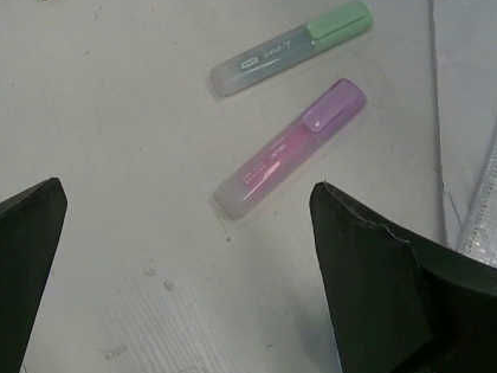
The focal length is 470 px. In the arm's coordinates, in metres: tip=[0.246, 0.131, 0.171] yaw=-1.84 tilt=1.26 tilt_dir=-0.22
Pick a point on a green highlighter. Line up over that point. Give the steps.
Green highlighter: pixel (346, 21)
Spot straight below the gripper: (237, 257)
Gap right in the image ≈ 0.080 m
Gap up in the image ≈ 0.153 m
Image right, in the arm's axes = (cos(yaw), sin(yaw)) = (cos(-1.84), sin(-1.84)) = (-0.266, -0.964)
Image up, in the arm's axes = (-sin(yaw), cos(yaw)) = (0.964, -0.266)
Move = gap right × image right + gap up × image up = 0.080 × (-0.266, -0.964) + 0.153 × (0.964, -0.266) = (0.126, -0.118) m
New position = tip + move = (0.246, 0.131) + (0.126, -0.118) = (0.372, 0.013) m
Distance to move = √(0.126² + (-0.118)²) = 0.173 m
Lined up to begin with (within 0.02 m)? 0.173 ≥ 0.02, so no
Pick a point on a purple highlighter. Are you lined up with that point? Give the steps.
Purple highlighter: pixel (343, 100)
Spot straight below the gripper: (237, 257)
Gap right in the image ≈ 0.073 m
Gap up in the image ≈ 0.095 m
Image right, in the arm's axes = (cos(yaw), sin(yaw)) = (cos(-1.84), sin(-1.84)) = (-0.266, -0.964)
Image up, in the arm's axes = (-sin(yaw), cos(yaw)) = (0.964, -0.266)
Move = gap right × image right + gap up × image up = 0.073 × (-0.266, -0.964) + 0.095 × (0.964, -0.266) = (0.072, -0.096) m
New position = tip + move = (0.246, 0.131) + (0.072, -0.096) = (0.318, 0.035) m
Distance to move = √(0.072² + (-0.096)²) = 0.120 m
Lined up (within 0.02 m)? 0.120 ≥ 0.02, so no
